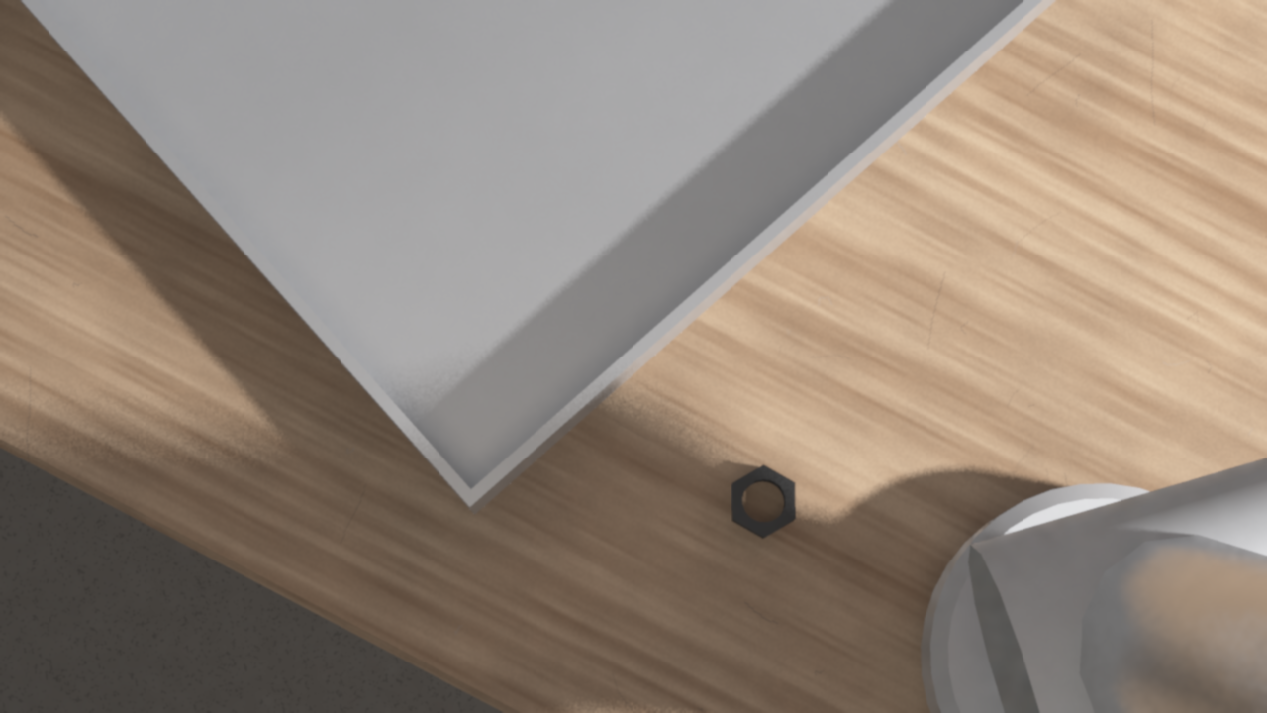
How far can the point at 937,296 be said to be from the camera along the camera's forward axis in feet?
2.857

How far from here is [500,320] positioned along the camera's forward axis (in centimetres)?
86.7

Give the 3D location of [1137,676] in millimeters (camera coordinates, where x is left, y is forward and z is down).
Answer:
(-96, 637, 61)

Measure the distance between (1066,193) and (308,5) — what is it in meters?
0.204

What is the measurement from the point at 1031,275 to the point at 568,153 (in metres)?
0.124

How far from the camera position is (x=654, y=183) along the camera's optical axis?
34.28 inches

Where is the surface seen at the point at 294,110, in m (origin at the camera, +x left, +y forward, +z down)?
(0.088, 0.873, -0.064)

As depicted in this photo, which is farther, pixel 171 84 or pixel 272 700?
pixel 272 700

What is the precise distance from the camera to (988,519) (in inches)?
34.02

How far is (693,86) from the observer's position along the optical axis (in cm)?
87.4

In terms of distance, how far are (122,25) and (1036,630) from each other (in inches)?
12.35

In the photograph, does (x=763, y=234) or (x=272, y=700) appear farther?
(x=272, y=700)

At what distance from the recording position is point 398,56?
0.874 m

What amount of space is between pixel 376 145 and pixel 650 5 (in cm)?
8.0

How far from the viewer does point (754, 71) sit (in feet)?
2.868

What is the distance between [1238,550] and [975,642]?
17.0 centimetres

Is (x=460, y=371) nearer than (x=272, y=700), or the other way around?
(x=460, y=371)

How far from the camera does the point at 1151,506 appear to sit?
719 millimetres

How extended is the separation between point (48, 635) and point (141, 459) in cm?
63.1

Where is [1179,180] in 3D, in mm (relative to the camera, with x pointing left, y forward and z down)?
(-142, 874, -46)

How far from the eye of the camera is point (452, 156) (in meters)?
0.871
